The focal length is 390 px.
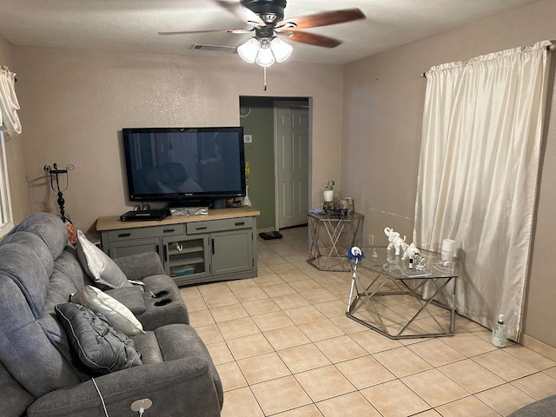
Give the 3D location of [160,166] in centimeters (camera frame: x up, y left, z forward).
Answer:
(44, 122, 403)

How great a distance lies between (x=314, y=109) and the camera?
4762 mm

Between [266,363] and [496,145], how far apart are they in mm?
2260

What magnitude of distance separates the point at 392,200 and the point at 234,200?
1.72 meters

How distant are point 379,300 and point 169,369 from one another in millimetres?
2411

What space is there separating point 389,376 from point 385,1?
2383mm

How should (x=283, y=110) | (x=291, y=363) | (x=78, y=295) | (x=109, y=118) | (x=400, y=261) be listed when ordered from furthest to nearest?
(x=283, y=110)
(x=109, y=118)
(x=400, y=261)
(x=291, y=363)
(x=78, y=295)

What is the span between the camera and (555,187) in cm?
252

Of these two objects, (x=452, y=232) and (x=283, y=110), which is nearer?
(x=452, y=232)

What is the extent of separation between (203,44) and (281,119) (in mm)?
2354

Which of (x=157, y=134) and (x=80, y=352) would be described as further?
(x=157, y=134)

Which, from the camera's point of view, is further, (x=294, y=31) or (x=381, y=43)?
(x=381, y=43)

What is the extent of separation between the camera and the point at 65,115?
3.76 m

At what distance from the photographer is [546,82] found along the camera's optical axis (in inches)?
98.7

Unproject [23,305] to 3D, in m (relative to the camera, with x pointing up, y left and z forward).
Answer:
(-0.37, 0.98, 1.48)

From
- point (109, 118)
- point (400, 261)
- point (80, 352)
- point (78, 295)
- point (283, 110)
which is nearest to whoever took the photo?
point (80, 352)

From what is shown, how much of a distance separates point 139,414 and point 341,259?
3.49 metres

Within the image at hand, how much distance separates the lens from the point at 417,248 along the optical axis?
3.45 meters

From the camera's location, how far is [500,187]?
2801 mm

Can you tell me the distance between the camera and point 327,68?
4.73 metres

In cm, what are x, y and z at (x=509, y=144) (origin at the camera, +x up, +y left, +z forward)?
(45, -163, 272)

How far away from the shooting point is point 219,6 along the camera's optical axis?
2.50 metres

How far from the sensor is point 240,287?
3979mm
